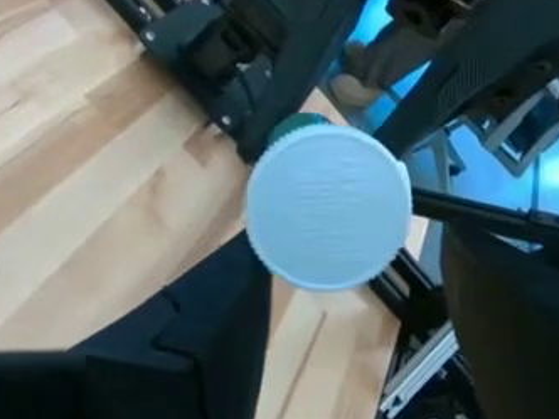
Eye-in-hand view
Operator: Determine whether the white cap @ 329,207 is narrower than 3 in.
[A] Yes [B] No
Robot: [A] Yes
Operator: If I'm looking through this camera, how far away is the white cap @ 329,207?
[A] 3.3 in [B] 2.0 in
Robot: [A] 3.3 in
